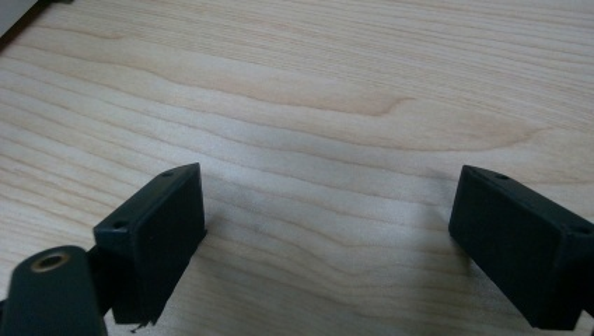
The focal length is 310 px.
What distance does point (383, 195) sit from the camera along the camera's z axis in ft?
0.35

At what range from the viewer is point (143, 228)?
0.200 feet

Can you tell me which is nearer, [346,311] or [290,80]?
[346,311]

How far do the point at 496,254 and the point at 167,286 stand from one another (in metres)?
0.08

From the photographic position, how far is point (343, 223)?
0.10 metres

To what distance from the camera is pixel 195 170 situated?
0.278ft

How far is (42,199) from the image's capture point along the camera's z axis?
0.11 metres

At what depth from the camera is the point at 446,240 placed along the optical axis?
0.10 meters

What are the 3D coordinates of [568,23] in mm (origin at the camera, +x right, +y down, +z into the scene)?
(131, -70, 147)

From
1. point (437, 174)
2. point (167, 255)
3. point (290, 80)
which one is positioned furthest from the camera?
point (290, 80)

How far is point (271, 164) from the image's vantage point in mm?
112

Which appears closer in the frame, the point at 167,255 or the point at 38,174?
the point at 167,255

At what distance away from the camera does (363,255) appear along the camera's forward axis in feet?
0.32

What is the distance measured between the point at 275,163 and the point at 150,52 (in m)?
0.08

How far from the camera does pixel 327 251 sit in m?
0.10

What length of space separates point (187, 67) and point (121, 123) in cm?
3.7

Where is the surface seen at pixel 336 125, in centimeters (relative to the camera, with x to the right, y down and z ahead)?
(1.6, -1.7, 12.0)

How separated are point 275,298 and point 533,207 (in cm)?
7.0

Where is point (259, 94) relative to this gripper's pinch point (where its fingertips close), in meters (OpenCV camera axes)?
(-0.024, -0.037, 0.015)

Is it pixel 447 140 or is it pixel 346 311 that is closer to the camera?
pixel 346 311

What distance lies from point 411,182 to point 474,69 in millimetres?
67

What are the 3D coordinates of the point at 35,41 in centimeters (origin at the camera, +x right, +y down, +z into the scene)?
(-12.4, -6.0, 14.3)

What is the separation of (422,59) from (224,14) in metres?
0.10

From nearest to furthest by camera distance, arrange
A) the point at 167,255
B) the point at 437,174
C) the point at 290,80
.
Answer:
the point at 167,255
the point at 437,174
the point at 290,80

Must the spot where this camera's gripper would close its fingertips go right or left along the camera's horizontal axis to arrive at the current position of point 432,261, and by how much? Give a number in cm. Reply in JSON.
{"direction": "right", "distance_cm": 3.4}

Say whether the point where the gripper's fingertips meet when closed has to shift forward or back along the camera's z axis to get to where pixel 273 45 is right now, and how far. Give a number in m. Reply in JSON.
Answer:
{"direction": "forward", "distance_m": 0.029}

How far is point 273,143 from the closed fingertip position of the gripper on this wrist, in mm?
24
